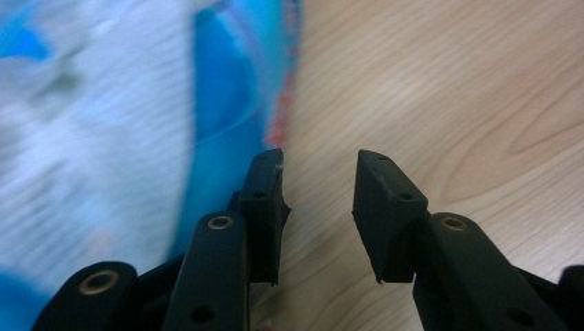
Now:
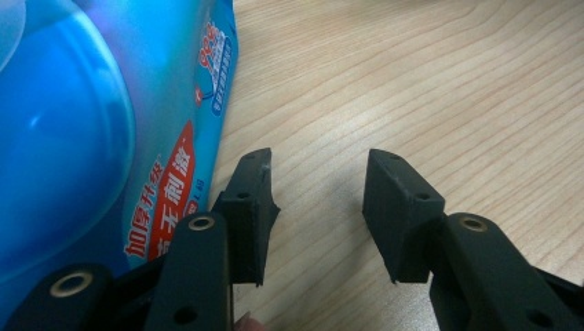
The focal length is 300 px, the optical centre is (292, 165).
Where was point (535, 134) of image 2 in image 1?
[499, 31]
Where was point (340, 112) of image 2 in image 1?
[343, 40]
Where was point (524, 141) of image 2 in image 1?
[489, 38]
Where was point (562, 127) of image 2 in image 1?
[524, 21]
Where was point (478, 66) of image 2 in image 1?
out of view
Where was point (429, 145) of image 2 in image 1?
[411, 53]
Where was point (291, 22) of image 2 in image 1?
out of view
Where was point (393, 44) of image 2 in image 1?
out of view
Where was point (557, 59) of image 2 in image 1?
out of view
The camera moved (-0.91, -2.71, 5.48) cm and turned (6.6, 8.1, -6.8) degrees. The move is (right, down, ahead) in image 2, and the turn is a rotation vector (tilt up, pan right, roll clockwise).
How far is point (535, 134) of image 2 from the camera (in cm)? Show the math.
Same point in image 1: (499, 31)
Lens distortion: small
Corrected for the turn = (499, 31) rotated by (-6.6, -8.1, 6.8) degrees = (446, 99)
Disparity in x = 446 - 535 = -89 px
Pixels from centre = 446 - 292 = 154 px
Depth = (focal length * move right - pixels from centre * move ahead) / disparity = (300 * (-0.91) - 154 * 5.48) / (-89) = (-273 - 843.92) / (-89) = -1116.92 / (-89) = 12.5 cm
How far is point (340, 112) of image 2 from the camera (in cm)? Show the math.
Same point in image 1: (343, 40)
Lens distortion: small
Corrected for the turn = (343, 40) rotated by (-6.6, -8.1, 6.8) degrees = (311, 85)
Disparity in x = 311 - 340 = -29 px
Pixels from centre = 311 - 292 = 19 px
Depth = (focal length * move right - pixels from centre * move ahead) / disparity = (300 * (-0.91) - 19 * 5.48) / (-29) = (-273 - 104.12) / (-29) = -377.12 / (-29) = 13.0 cm
